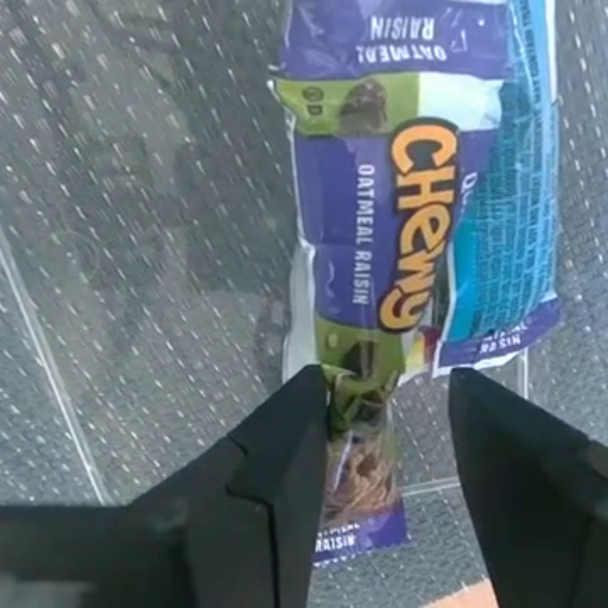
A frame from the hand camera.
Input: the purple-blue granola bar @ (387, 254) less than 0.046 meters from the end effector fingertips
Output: Yes
